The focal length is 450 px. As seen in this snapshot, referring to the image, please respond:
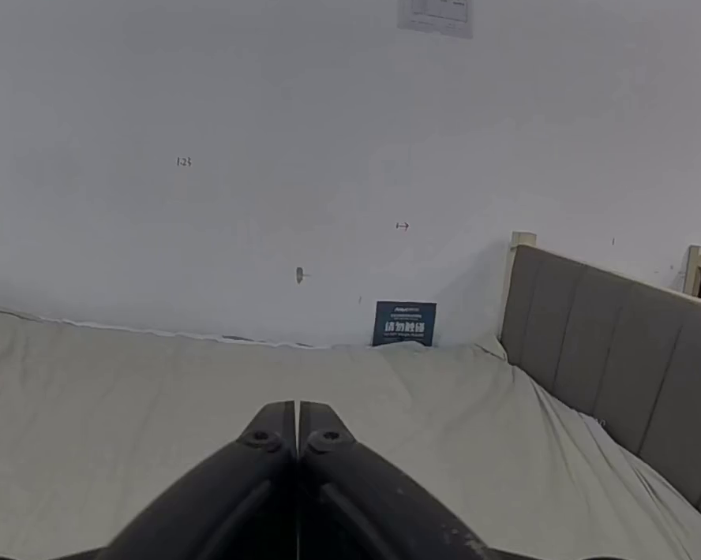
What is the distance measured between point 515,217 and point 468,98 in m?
0.375

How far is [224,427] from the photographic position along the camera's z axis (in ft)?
2.409

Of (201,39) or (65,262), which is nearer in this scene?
(201,39)

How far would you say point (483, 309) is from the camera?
4.332ft

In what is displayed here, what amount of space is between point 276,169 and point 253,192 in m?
0.087

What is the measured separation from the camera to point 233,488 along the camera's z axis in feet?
0.251

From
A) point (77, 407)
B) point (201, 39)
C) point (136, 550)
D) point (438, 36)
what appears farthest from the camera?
point (438, 36)

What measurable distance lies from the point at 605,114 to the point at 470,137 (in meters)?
0.507

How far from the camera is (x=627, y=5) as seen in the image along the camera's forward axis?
1.173 metres

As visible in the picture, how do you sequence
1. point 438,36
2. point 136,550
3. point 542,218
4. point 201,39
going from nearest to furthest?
point 136,550 → point 201,39 → point 438,36 → point 542,218

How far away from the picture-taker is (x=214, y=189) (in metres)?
1.146

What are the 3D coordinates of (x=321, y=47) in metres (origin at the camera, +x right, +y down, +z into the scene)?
(-0.070, -0.624, 1.097)

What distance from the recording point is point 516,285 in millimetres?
1171

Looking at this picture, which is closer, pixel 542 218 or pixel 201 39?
pixel 201 39

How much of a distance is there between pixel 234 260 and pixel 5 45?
100.0 centimetres

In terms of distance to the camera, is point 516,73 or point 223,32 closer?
point 223,32

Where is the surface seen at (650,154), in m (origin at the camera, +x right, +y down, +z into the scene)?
(1.047, -0.389, 1.296)

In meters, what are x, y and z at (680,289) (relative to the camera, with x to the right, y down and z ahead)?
(1.252, 0.084, 1.428)

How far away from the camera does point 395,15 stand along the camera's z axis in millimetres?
1100

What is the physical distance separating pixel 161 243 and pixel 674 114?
69.64 inches

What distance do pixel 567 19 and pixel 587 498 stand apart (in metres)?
1.326

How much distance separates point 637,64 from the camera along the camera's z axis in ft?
4.012

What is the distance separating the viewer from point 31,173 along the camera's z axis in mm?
1060
